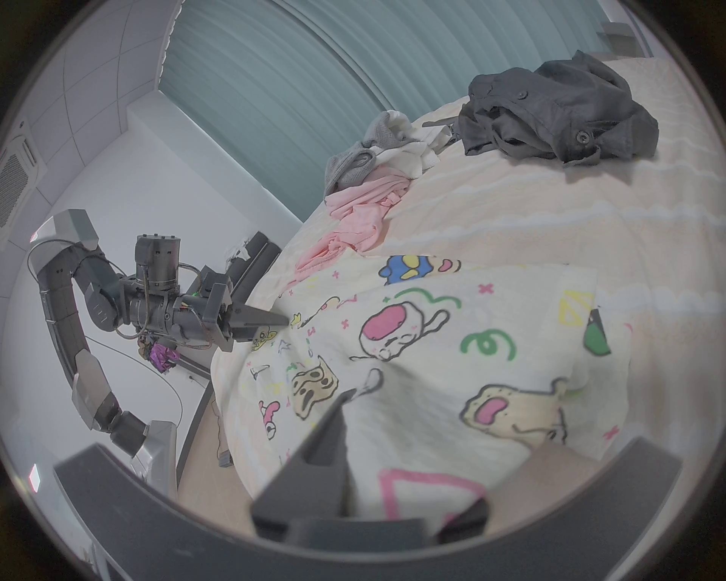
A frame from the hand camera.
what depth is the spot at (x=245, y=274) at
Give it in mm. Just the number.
1815

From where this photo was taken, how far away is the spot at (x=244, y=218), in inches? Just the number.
72.8

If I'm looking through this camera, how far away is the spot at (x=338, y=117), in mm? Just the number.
1160

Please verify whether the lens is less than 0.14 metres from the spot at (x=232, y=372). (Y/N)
N

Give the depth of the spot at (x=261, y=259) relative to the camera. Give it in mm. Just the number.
1926

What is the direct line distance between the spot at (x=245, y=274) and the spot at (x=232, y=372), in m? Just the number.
1.765

